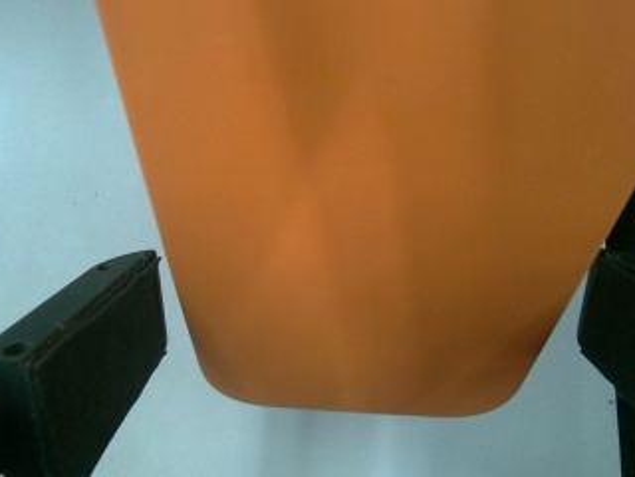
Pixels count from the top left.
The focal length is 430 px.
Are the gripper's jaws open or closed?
The gripper's jaws are open.
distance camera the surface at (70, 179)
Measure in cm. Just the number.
17.9
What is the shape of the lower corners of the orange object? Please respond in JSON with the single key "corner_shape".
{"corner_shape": "rounded"}
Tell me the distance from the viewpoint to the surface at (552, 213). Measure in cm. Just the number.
6.6
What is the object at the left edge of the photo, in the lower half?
It is a dark finger of the gripper.
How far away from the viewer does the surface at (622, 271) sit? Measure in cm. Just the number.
7.1
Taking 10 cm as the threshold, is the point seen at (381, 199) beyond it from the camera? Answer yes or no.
no
